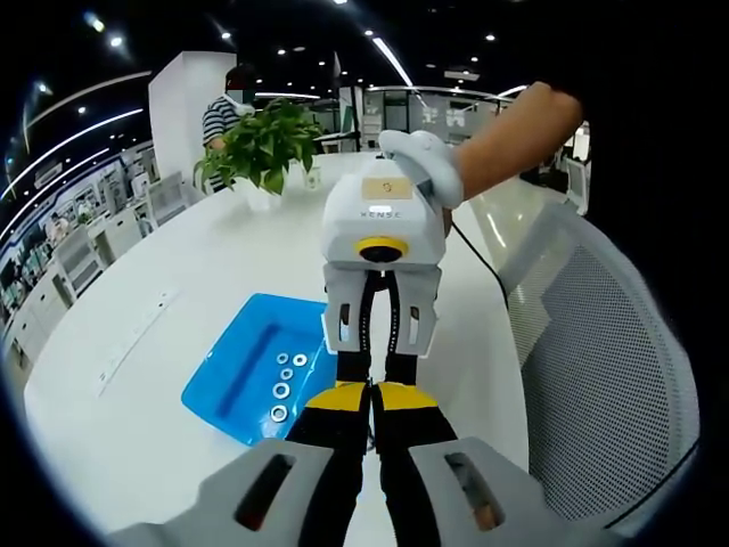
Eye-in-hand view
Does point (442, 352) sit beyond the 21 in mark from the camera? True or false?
false
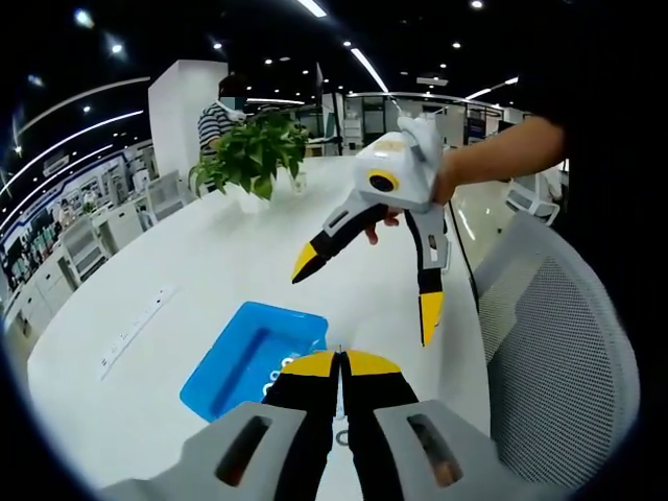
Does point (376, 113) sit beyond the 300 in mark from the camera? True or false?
false
